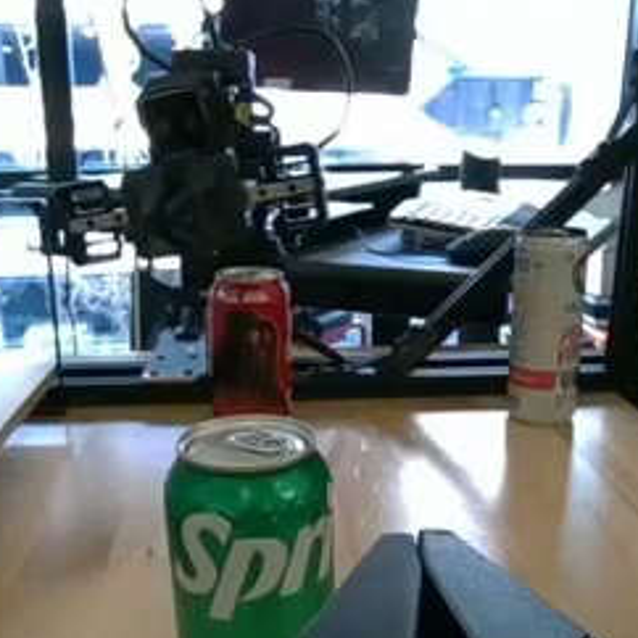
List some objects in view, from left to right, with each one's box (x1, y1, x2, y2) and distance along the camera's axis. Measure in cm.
- keyboard: [390, 192, 535, 248]; 115.9 cm
- white Celsius can: [509, 229, 591, 424]; 67.1 cm

